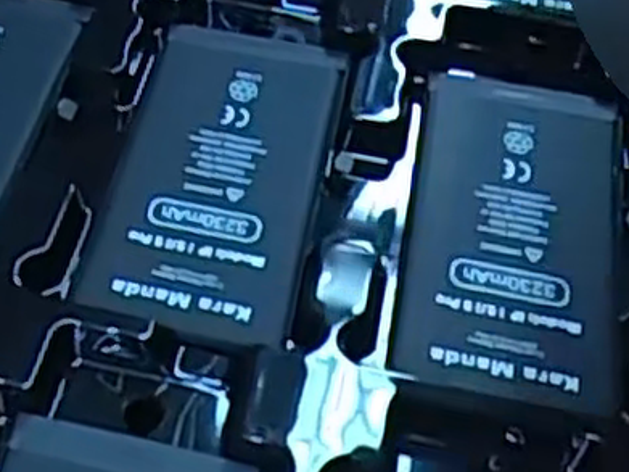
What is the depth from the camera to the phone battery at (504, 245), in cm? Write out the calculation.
Edges: (504, 81), (504, 400)
Physical span across the view ≈ 6.7 cm
Span in the image = 400 - 81 = 319 px
Focal length ≈ 1100 px
Depth = focal length · physical span / span in the image = 1100 · 6.7 / 319 = 23.1 cm
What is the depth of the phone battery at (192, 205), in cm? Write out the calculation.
Edges: (247, 36), (178, 334)
Physical span across the view ≈ 6.6 cm
Span in the image = √((247 - 178)² + (334 - 36)²) = 306 px
Depth = focal length · physical span / span in the image = 1100 · 6.6 / 306 = 23.7 cm
